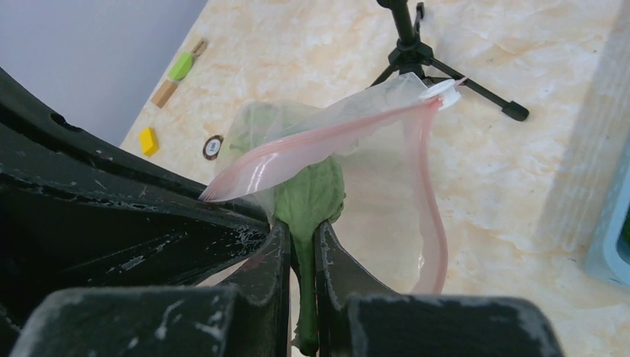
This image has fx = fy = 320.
the green leafy toy vegetable at [312, 193] distance from lens: 133 millimetres
straight-line distance point [222, 94] to the green leafy toy vegetable at [312, 193]: 433 millimetres
point [325, 146] distance from viewpoint: 120 millimetres
point [222, 94] camera depth: 514 millimetres
shallower of point [504, 276] and point [370, 43]: point [504, 276]
